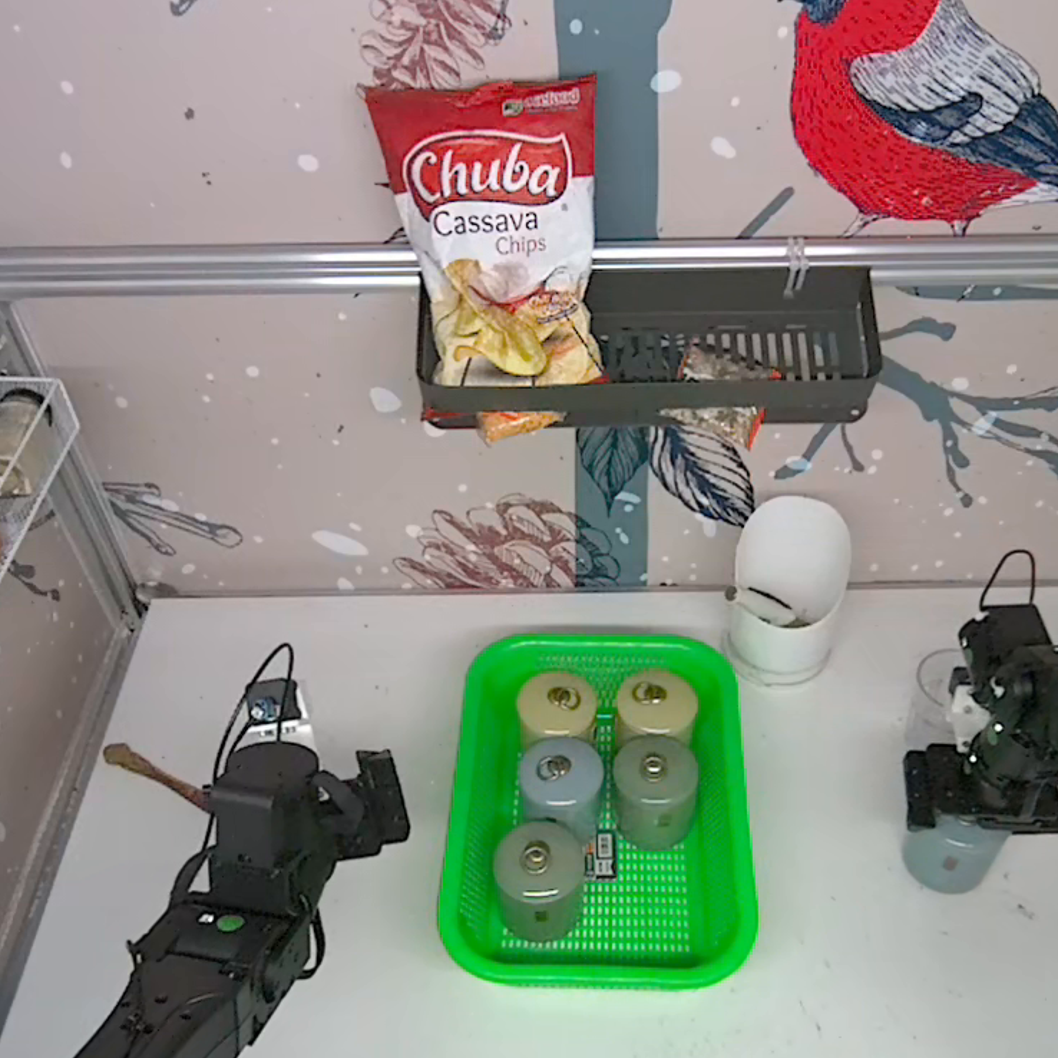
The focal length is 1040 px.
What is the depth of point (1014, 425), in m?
1.140
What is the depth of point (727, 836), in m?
0.911
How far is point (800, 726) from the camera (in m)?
1.112
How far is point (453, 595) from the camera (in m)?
1.239
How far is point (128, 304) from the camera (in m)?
0.995
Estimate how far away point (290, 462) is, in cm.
115.5
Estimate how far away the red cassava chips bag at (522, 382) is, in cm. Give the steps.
Physical size ≈ 14.1 cm
Edges: (439, 384), (604, 379)
Apparent size = √((604 − 439)² + (384 − 379)²) = 165 px
Distance = focal length × physical size ÷ apparent size = 1040 × 14.1 ÷ 165 = 88.9 cm
